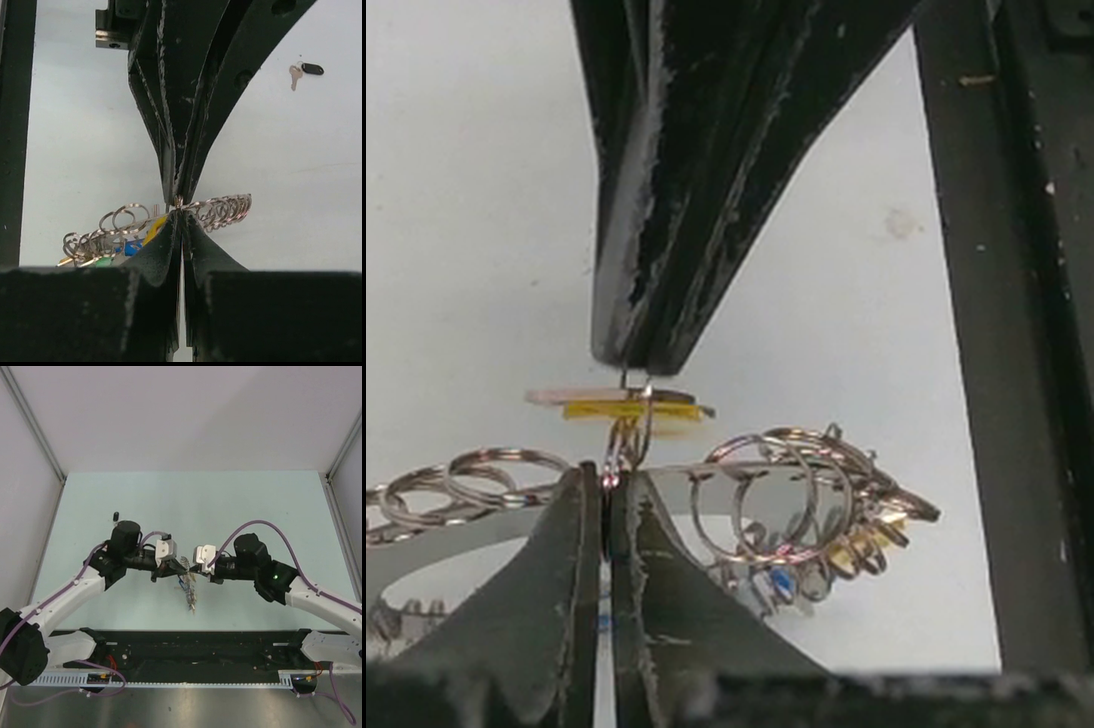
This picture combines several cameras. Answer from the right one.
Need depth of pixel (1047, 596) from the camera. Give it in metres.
About 0.336 m
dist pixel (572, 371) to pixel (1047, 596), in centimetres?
About 17.9 cm
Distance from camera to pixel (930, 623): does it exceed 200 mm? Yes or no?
Yes
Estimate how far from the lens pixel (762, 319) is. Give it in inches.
About 14.4 in
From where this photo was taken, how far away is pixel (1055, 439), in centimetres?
About 35.8 cm
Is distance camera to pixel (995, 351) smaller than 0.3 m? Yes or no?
No
